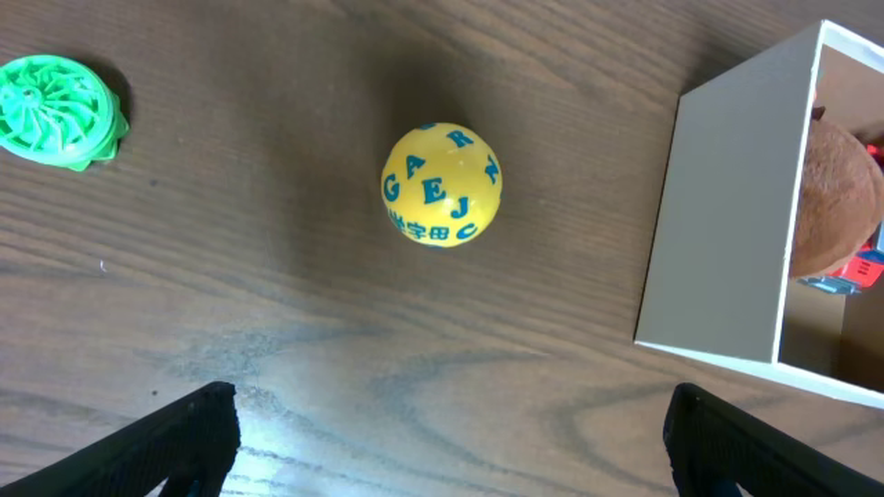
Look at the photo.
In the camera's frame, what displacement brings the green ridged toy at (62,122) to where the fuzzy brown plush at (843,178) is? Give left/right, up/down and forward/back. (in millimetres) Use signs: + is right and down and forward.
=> (415, 19, 50)
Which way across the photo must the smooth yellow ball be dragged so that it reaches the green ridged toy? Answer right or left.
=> left
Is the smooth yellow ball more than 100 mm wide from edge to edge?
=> No.
